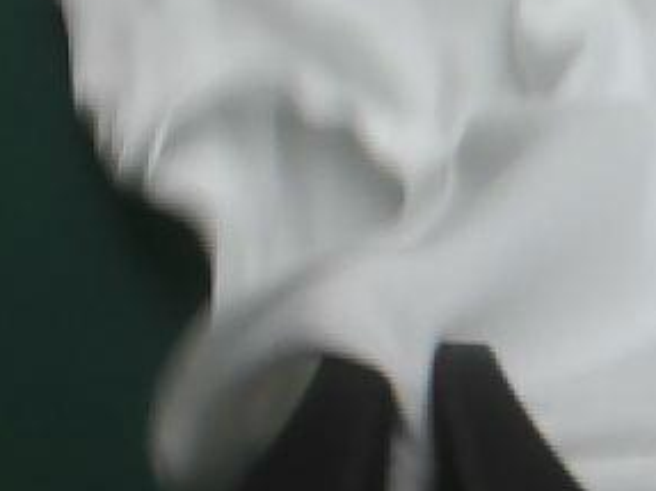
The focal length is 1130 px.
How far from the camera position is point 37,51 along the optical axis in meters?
0.437

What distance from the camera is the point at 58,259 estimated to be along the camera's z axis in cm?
39.8

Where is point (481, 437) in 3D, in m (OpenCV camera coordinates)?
(0.013, 0.016, 0.096)

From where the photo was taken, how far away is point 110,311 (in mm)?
388

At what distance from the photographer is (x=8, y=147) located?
41.9 centimetres

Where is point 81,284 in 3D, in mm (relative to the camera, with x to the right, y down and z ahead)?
(-83, 12, 393)

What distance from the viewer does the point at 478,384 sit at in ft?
0.344

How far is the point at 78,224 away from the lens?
40.3 centimetres

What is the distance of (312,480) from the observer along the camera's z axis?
0.090m

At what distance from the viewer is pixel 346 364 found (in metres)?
0.111

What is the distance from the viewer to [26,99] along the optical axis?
428 millimetres
